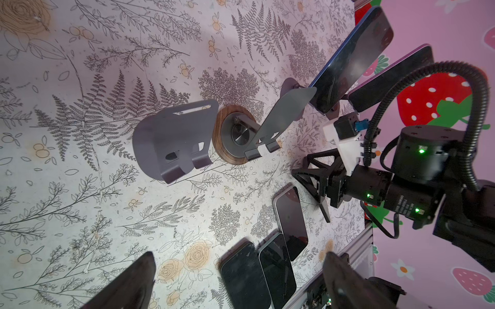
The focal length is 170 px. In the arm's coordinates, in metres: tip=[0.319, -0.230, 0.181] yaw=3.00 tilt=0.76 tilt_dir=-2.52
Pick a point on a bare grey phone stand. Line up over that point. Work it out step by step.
Bare grey phone stand: pixel (169, 135)
Where the gripper would land: (166, 206)
Error right in the picture ≈ -0.019 m
Error up in the picture ≈ 0.074 m
Picture right, in the arm's axes = (cos(yaw), sin(yaw)) = (cos(3.00), sin(3.00)) = (-0.990, 0.141)
Picture up, in the arm's axes = (-sin(yaw), cos(yaw)) = (-0.141, -0.990)
Move = error right * picture right + error up * picture up = -0.019 * (-0.990, 0.141) + 0.074 * (-0.141, -0.990) = (0.008, -0.076) m
Target = tip + move = (0.319, -0.230) + (0.008, -0.076) = (0.327, -0.306) m
Length of the move = sqrt(0.008^2 + (-0.076)^2) = 0.076 m
Lined up before the move (within 0.02 m)? 0.076 >= 0.02, so no
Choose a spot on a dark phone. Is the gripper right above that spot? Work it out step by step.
Dark phone: pixel (372, 34)
Where the gripper would land: (166, 206)
Error right in the picture ≈ 0.263 m
Error up in the picture ≈ 0.238 m
Picture right, in the arm's axes = (cos(yaw), sin(yaw)) = (cos(3.00), sin(3.00)) = (-0.990, 0.141)
Picture up, in the arm's axes = (-sin(yaw), cos(yaw)) = (-0.141, -0.990)
Move = error right * picture right + error up * picture up = 0.263 * (-0.990, 0.141) + 0.238 * (-0.141, -0.990) = (-0.294, -0.199) m
Target = tip + move = (0.319, -0.230) + (-0.294, -0.199) = (0.025, -0.429) m
Length of the move = sqrt((-0.294)^2 + (-0.199)^2) = 0.355 m
Lined up (within 0.02 m)? 0.355 >= 0.02, so no
